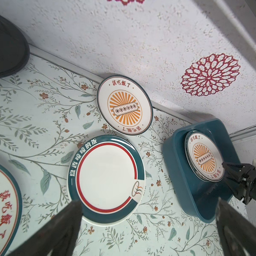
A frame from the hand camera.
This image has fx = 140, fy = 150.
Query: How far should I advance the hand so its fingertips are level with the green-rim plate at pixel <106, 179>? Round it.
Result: 0.18 meters
